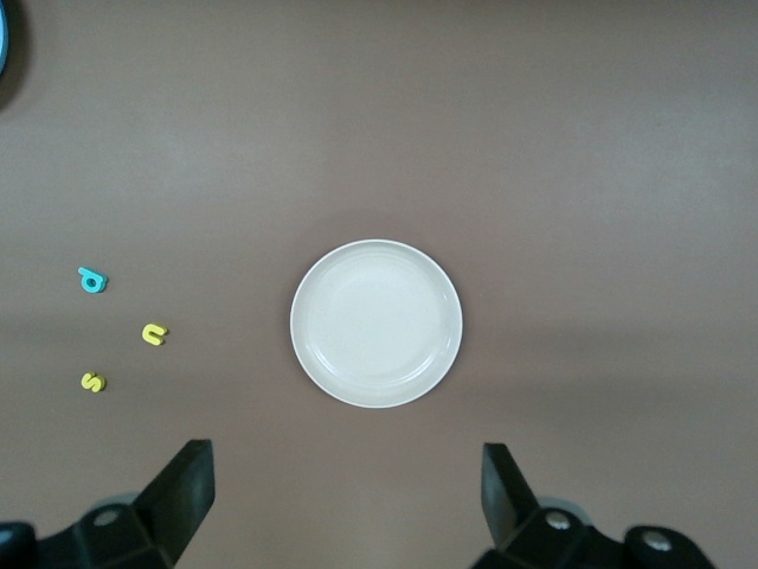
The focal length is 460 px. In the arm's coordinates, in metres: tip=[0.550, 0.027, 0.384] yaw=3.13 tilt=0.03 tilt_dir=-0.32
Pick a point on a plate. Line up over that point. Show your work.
Plate: pixel (374, 317)
Spot straight below the gripper: (378, 302)
Gap right in the picture ≈ -0.005 m
Gap up in the picture ≈ -0.018 m
Picture right, in the arm's axes = (cos(yaw), sin(yaw)) = (cos(3.13), sin(3.13)) = (-1.000, 0.012)
Picture up, in the arm's axes = (-sin(yaw), cos(yaw)) = (-0.012, -1.000)
Move = gap right × picture right + gap up × picture up = -0.005 × (-1.000, 0.012) + (-0.018) × (-0.012, -1.000) = (0.005, 0.018) m
New position = tip + move = (0.550, 0.027) + (0.005, 0.018) = (0.555, 0.045) m
Distance to move = √(0.005² + 0.018²) = 0.019 m
Lined up before the move (within 0.02 m)? 0.019 < 0.02, so yes
